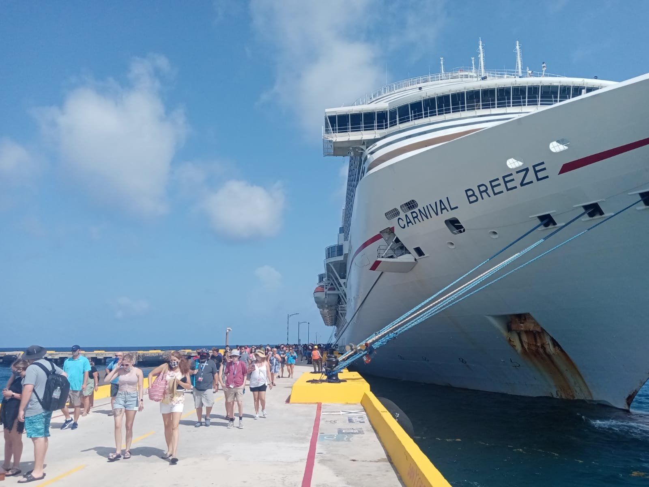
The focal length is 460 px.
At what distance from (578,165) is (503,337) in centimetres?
612

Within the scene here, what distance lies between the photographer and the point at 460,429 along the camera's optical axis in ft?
42.6

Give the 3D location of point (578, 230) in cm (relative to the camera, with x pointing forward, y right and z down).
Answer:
(1128, 620, -31)

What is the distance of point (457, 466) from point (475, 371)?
6.93 metres

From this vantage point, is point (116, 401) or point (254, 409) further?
point (254, 409)

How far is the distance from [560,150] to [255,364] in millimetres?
8359

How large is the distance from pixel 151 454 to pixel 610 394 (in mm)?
12647

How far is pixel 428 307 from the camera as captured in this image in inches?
511

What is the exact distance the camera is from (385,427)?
7133 millimetres

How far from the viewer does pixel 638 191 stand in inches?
396

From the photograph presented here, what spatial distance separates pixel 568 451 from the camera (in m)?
10.7

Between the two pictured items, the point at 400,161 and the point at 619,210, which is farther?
the point at 400,161

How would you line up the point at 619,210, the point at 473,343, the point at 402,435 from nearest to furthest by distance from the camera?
the point at 402,435
the point at 619,210
the point at 473,343

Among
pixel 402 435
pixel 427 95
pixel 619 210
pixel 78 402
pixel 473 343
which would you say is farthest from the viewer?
pixel 427 95

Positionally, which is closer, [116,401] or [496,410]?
[116,401]

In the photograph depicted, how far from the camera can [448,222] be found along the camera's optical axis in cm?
1334

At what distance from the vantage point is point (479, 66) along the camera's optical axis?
25.2m

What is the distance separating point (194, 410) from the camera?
417 inches

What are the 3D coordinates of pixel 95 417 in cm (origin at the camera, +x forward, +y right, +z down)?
(987, -489, 371)

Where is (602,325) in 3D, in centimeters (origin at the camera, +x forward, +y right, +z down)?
(1221, 735, 216)

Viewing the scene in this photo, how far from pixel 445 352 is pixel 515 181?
787 centimetres

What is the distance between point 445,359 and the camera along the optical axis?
17.3 meters

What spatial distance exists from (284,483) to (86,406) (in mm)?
6707
